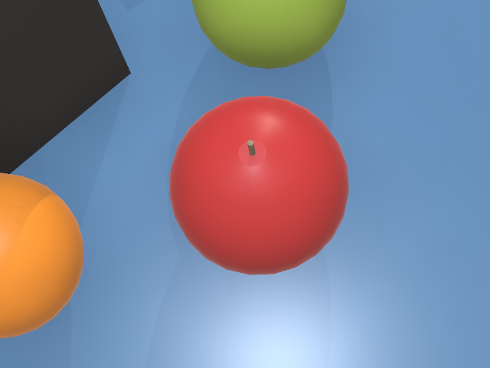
> farther from camera: the point at [15, 221] than the point at [329, 51]?
No
> What's nearer the camera in this picture, the point at [236, 171] or the point at [17, 150]? Answer in a sentence.
The nearer one is the point at [236, 171].
> camera to the point at [266, 305] distance pls
I need it in centimeters. Tell me briefly.
37.4 centimetres, roughly.
> Please tell me the depth of the point at [88, 239] as seen from the camera. I need it in centimeters. Tell me briefly.
Somewhere near 39.4 centimetres.
> Work out how far the point at [250, 257] is from the camera's viewpoint. I need it in centimeters. Answer in a sentence.
Its depth is about 33.0 centimetres.
